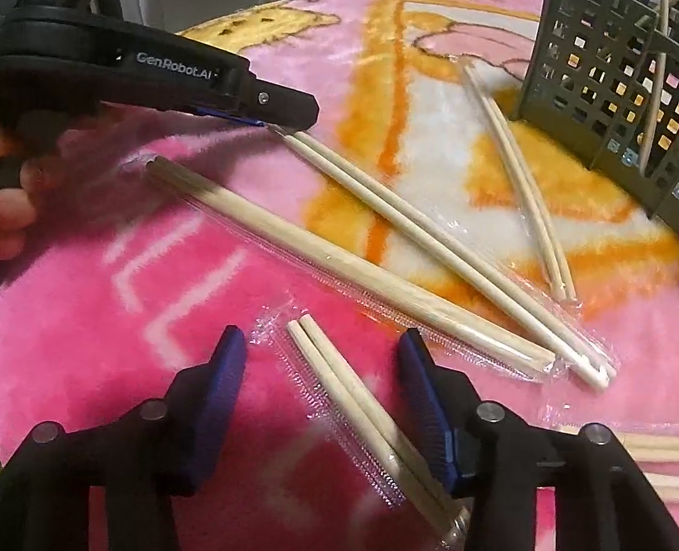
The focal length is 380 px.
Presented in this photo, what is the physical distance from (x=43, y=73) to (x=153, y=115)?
0.136 meters

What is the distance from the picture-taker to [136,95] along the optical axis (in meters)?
0.095

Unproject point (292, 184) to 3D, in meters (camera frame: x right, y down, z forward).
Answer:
(-0.021, -0.040, 0.165)

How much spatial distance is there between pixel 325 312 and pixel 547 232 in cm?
10.4

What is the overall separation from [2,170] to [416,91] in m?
0.229

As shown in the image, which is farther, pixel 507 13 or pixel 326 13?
pixel 507 13

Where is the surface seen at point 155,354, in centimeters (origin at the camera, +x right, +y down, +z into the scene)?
(-6.2, 2.8, 11.7)

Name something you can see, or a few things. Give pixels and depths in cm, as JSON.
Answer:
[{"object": "pink cartoon blanket", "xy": [76, 332], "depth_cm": 11.8}]

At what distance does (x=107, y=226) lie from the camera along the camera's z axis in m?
0.146

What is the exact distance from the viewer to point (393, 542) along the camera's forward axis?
0.088 metres

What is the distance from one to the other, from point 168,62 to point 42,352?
0.115 meters

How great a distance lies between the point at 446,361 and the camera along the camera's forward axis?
4.79 inches

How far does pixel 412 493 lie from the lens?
0.311ft

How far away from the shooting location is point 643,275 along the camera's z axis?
14.5 cm

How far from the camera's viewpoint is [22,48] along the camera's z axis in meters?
0.062

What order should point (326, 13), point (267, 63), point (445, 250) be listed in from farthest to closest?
point (326, 13), point (267, 63), point (445, 250)

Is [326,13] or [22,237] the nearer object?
[22,237]

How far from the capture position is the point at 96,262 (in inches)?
5.35
